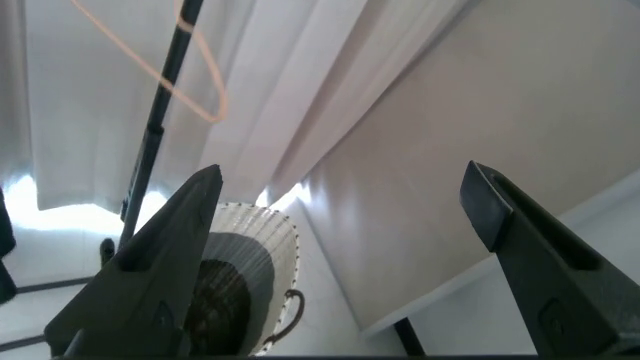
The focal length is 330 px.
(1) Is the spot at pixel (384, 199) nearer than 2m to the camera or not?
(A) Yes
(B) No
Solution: A
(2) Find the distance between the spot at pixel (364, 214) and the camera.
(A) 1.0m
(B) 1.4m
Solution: B
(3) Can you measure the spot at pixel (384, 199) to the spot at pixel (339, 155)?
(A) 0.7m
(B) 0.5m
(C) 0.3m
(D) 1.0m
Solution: C
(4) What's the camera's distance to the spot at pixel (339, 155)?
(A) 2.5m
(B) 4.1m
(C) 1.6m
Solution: C
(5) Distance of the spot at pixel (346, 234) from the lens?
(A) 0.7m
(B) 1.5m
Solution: B
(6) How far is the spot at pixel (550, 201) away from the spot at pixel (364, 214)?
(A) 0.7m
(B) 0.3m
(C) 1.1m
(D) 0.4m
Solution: A
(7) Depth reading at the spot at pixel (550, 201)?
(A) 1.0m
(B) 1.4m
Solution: A
